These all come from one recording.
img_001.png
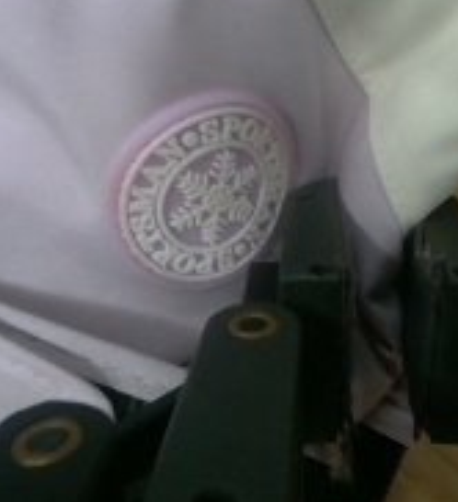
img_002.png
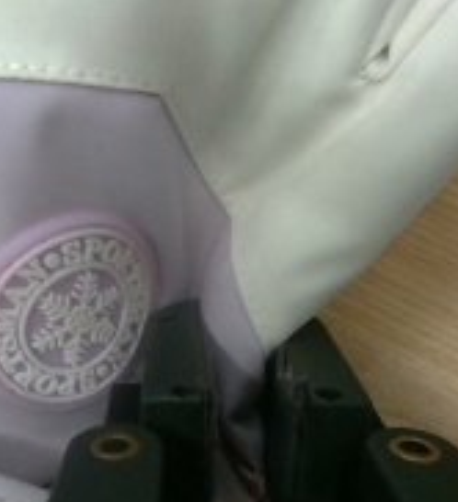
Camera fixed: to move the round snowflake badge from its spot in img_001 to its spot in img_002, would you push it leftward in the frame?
yes
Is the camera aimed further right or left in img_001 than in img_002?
left
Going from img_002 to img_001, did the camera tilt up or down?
down
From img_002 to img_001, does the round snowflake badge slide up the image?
yes
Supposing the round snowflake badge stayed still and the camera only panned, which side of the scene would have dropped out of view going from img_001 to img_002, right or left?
left
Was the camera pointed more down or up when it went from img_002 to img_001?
down
